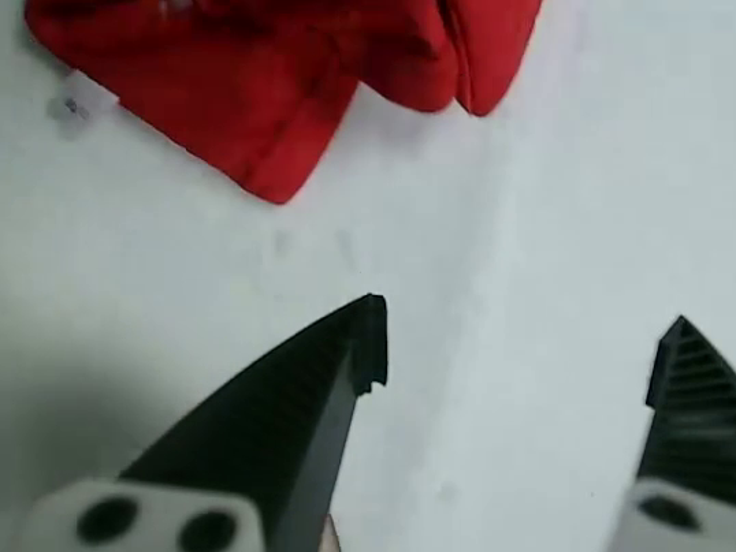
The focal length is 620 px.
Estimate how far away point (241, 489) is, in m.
0.080
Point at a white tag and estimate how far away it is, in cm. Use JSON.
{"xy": [70, 107], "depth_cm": 20.8}
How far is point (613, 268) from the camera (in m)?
0.245
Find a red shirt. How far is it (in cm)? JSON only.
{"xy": [309, 10], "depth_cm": 19.4}
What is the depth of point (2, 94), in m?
0.205
